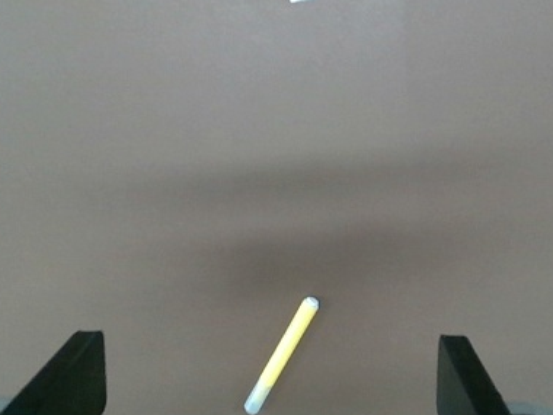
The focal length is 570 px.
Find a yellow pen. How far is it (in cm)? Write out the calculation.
Pixel: (281, 356)
Opposite edges: (249, 412), (314, 297)
Size in the image = √((314 − 249)² + (412 − 297)²) = 132 px
Real size ≈ 13.2 cm
Distance from the camera = focal length × real size / size in the image = 570 × 13.2 / 132 = 57.0 cm
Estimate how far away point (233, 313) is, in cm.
54.8
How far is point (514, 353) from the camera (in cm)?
54.9
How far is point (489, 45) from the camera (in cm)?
50.9
